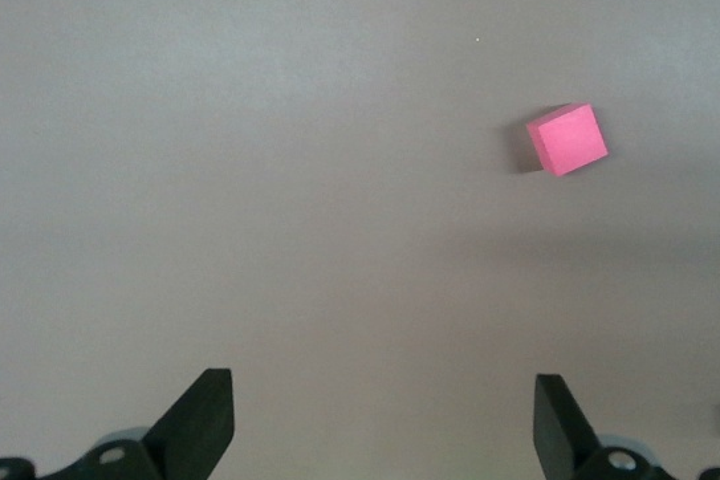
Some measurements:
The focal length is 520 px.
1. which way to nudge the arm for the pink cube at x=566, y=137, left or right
right
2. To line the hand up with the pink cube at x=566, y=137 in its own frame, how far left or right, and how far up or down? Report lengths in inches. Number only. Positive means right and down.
[6.7, -4.1]
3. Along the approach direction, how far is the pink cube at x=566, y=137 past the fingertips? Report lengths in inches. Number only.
15.4
